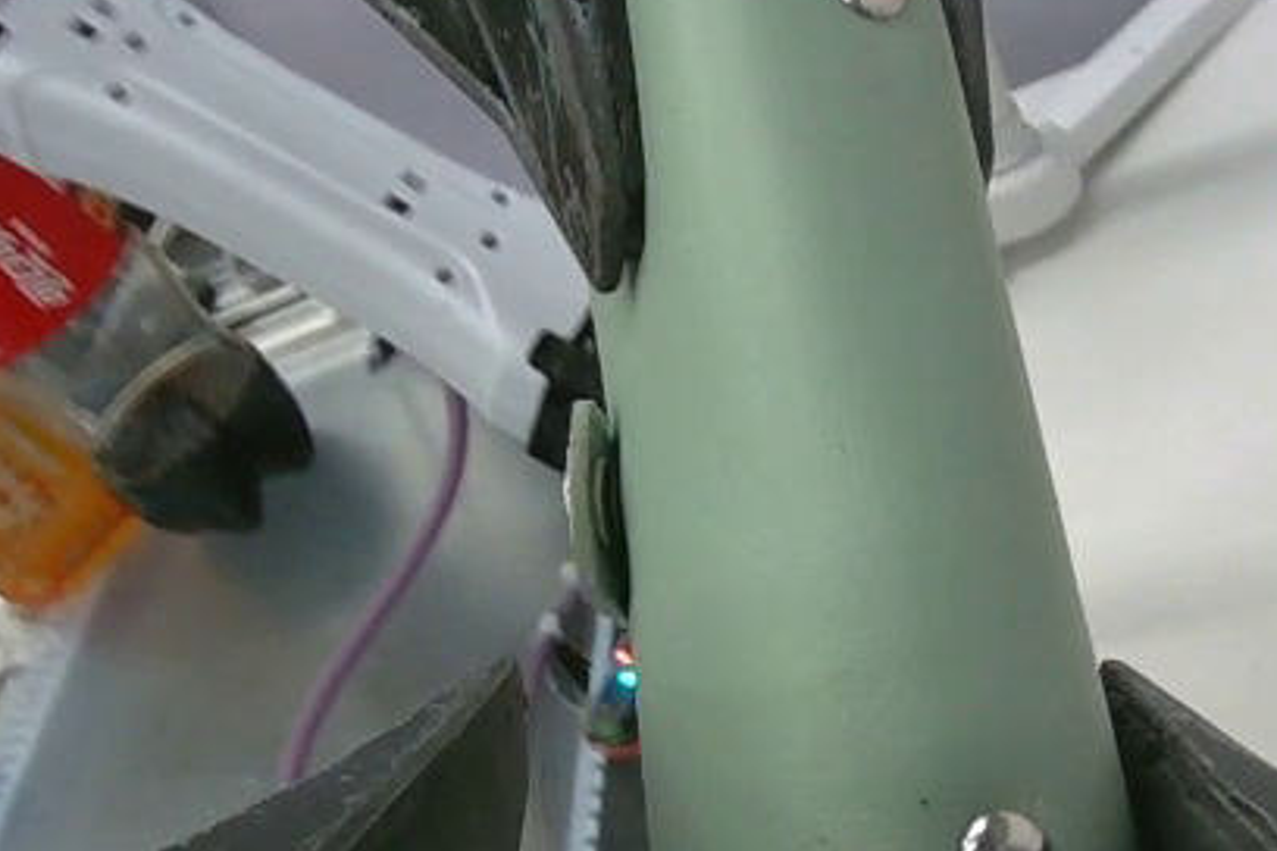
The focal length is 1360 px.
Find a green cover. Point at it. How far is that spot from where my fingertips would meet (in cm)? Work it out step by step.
Where the fingertips would meet: at (795, 686), depth: about 15.0 cm
Green cover: at (859, 614), depth: about 10.3 cm
Ahead = object depth - fingertip depth = 10.3 - 15.0 = -4.7 cm
Right of the fingertips: about 0.5 cm
Down from the fingertips: about -1.1 cm
Distance = sqrt(ahead^2 + right^2 + down^2) = sqrt((-4.7)^2 + 0.5^2 + (-1.1)^2) = 4.9 cm
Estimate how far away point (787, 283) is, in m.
0.11
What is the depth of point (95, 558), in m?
0.76
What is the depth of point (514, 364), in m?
0.41
